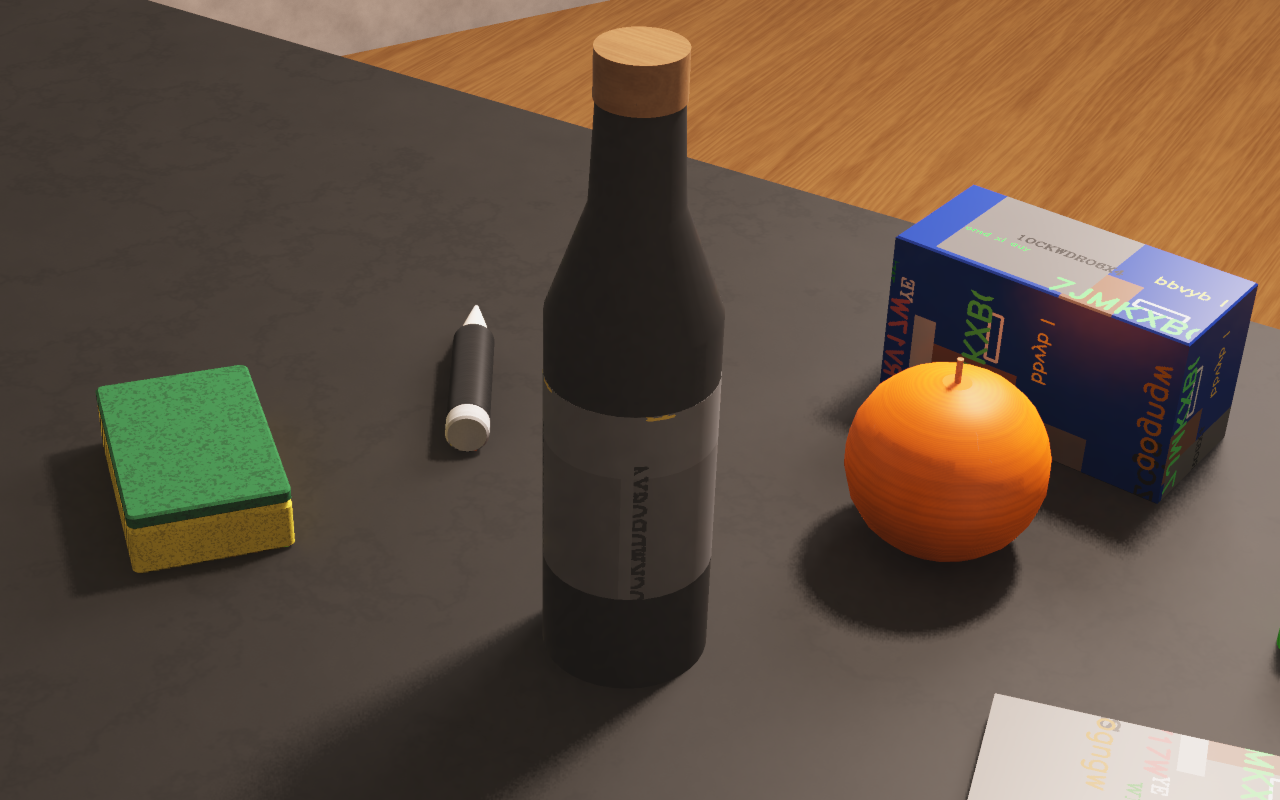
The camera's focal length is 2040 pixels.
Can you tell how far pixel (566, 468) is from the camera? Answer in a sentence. Pixel (566, 468) is at a depth of 68.1 cm.
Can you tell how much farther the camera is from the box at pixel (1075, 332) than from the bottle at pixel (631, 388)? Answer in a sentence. With the bottle at pixel (631, 388) set to zero depth, the box at pixel (1075, 332) sits at 16.1 cm.
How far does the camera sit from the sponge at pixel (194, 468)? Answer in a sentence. From where the picture was taken, the sponge at pixel (194, 468) is about 78.0 cm away.
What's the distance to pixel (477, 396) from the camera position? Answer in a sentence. From the lens, pixel (477, 396) is about 84.6 cm away.
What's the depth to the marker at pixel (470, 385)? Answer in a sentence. The depth of the marker at pixel (470, 385) is 85.2 cm.
